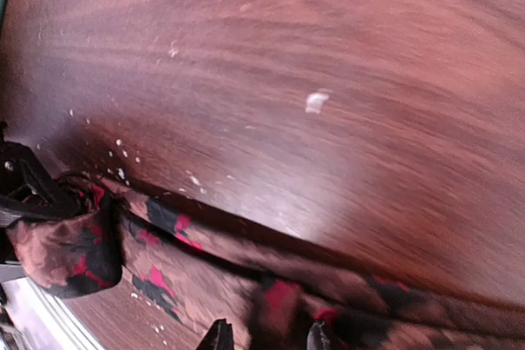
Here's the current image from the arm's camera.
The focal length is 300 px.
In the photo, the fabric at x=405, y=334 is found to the right of the gripper.
